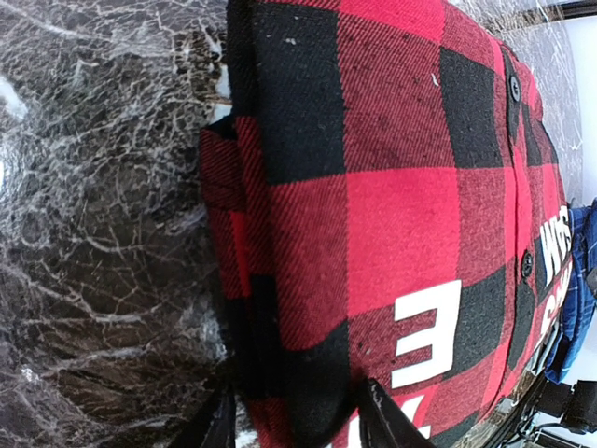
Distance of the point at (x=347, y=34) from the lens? 64mm.
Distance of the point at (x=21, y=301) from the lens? 60mm.
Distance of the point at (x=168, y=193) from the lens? 79mm.
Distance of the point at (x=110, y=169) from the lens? 71mm.
